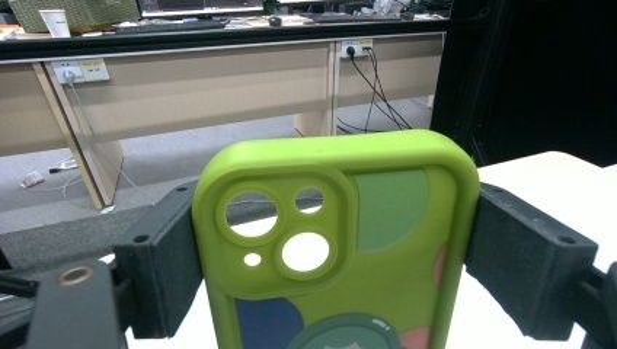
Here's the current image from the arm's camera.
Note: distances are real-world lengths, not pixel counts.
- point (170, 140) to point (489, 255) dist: 7.6 feet.
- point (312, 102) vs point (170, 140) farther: Point (170, 140).
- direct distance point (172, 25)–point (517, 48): 4.7 feet.
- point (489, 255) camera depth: 0.3 feet.
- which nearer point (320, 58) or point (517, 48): Point (517, 48).
